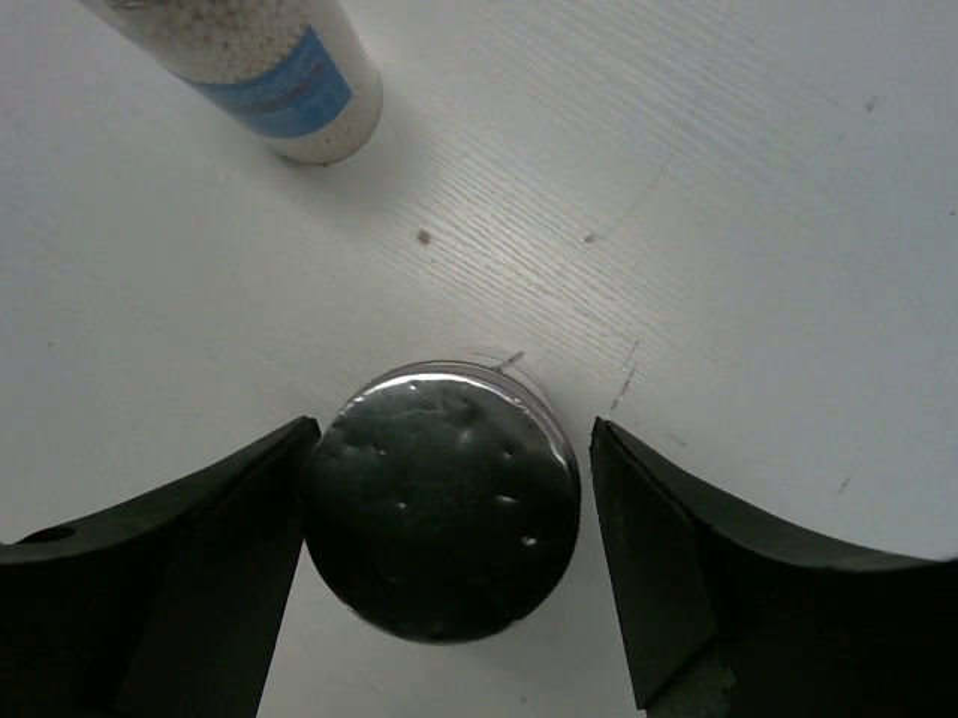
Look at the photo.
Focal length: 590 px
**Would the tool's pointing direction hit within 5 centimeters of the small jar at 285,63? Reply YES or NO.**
NO

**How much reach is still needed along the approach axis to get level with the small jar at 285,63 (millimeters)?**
106 millimeters.

